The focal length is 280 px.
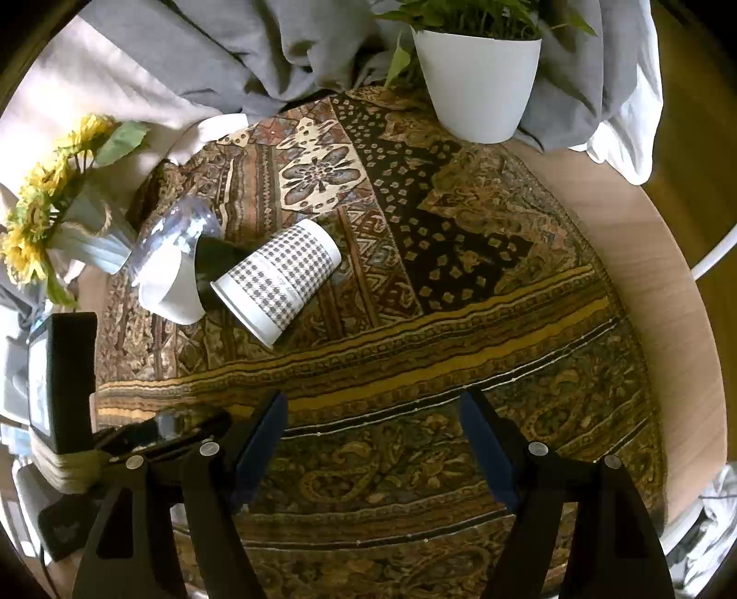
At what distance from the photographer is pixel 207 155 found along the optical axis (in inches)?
15.52

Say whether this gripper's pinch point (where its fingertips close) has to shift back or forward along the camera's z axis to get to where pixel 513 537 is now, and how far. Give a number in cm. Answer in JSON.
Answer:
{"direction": "back", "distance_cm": 8.5}

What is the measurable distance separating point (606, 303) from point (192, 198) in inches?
17.37

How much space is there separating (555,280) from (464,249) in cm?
8.8

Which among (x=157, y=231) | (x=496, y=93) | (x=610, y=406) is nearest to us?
(x=610, y=406)

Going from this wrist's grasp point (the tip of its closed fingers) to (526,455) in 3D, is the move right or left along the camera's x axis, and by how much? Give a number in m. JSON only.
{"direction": "right", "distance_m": 0.045}

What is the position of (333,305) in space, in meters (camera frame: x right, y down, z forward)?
(-0.033, -0.010, 0.243)

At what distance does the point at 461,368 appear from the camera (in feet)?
0.667

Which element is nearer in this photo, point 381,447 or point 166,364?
point 381,447

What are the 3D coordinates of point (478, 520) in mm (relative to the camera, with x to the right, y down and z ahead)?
(77, 148, 158)

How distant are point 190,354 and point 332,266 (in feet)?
0.591

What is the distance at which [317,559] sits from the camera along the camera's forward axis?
0.540 ft

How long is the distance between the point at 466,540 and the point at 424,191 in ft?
1.042

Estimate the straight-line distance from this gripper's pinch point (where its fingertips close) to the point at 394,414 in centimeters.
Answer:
8.1

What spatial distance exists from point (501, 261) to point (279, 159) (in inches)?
12.77

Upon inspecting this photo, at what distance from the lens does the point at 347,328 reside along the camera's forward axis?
0.233m

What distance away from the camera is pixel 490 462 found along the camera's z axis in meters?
0.079

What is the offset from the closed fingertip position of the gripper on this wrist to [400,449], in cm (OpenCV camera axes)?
(1.9, 5.9, 6.1)

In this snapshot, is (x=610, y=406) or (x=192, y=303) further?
(x=192, y=303)

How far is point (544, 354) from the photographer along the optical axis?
19.3 cm

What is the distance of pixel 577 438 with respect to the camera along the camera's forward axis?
0.163 meters

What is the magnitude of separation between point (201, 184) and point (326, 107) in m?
0.240

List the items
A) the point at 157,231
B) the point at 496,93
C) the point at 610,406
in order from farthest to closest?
the point at 157,231, the point at 496,93, the point at 610,406

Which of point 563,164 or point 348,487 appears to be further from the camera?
point 563,164

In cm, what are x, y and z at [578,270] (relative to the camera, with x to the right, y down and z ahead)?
(19.0, -4.3, 21.0)

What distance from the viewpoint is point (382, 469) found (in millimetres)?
187

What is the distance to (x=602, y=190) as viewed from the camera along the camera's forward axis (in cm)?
23.6
